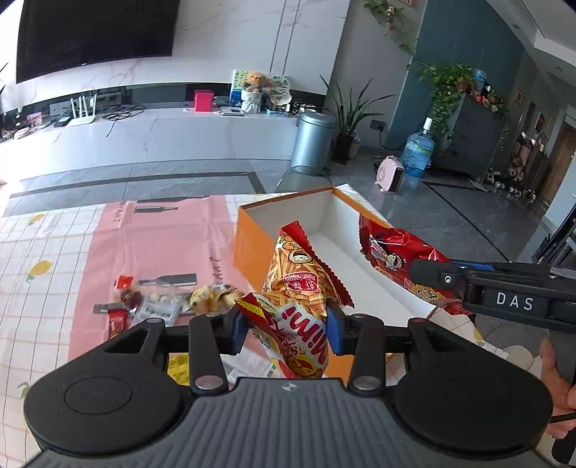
Question: What depth does the camera see the spot at (120, 308) at, in m?
Answer: 0.32

Question: how far is it the spot at (65, 200) to the spot at (165, 111)
Answer in m.
Answer: 0.83

Question: What's the depth to the spot at (276, 353), in m?
Answer: 0.13

Question: From the camera's point of view, which is nearer: the spot at (65, 200) or the spot at (165, 111)?
Answer: spot at (65, 200)

Question: Report the point-to-point distance between the spot at (120, 308) and the spot at (251, 185). Answer in m.
Answer: 1.22

Question: How far from the camera would you say the spot at (251, 185) is, in m?
Answer: 1.47

Question: Find out if the spot at (282, 60) is farther than 1m from the camera
(Y/N)
Answer: Y

